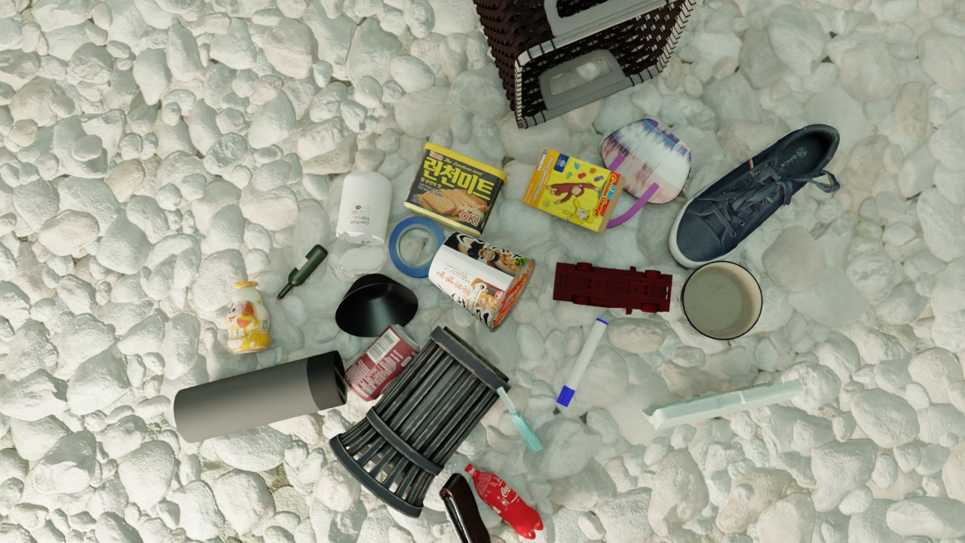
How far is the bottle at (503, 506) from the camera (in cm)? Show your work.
Opposite edges: (466, 465), (537, 532)
Actual size parallel to the image plane ≈ 14.4 cm
Size in the image = √((537 - 466)² + (532 - 465)²) = 98 px
Focal length ≈ 690 px
Depth = focal length · actual size / size in the image = 690 · 14.4 / 98 = 101.4 cm
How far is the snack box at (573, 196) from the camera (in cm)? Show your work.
Opposite edges: (533, 171), (615, 204)
Actual size parallel to the image plane ≈ 13.3 cm
Size in the image = √((615 - 533)² + (204 - 171)²) = 88 px
Depth = focal length · actual size / size in the image = 690 · 13.3 / 88 = 104.3 cm
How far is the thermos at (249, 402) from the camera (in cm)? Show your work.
Opposite edges: (173, 419), (345, 375)
Actual size parallel to the image plane ≈ 26.4 cm
Size in the image = √((345 - 173)² + (419 - 375)²) = 178 px
Depth = focal length · actual size / size in the image = 690 · 26.4 / 178 = 102.3 cm
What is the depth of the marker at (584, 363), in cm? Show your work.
Opposite edges: (603, 319), (560, 407)
Actual size parallel to the image plane ≈ 14.8 cm
Size in the image = √((603 - 560)² + (407 - 319)²) = 98 px
Depth = focal length · actual size / size in the image = 690 · 14.8 / 98 = 104.2 cm
